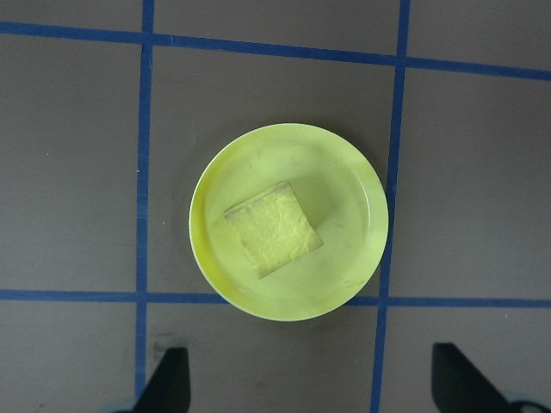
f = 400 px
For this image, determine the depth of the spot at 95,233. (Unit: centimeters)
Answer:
Around 36.9 centimeters.
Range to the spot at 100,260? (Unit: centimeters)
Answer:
Around 37.2 centimeters.
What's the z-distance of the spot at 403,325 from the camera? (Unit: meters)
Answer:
Around 0.411 meters.
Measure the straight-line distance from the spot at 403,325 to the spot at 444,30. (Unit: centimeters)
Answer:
Around 29.6 centimeters.
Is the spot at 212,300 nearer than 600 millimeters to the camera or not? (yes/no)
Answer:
Yes.
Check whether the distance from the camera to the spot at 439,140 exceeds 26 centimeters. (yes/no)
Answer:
Yes.
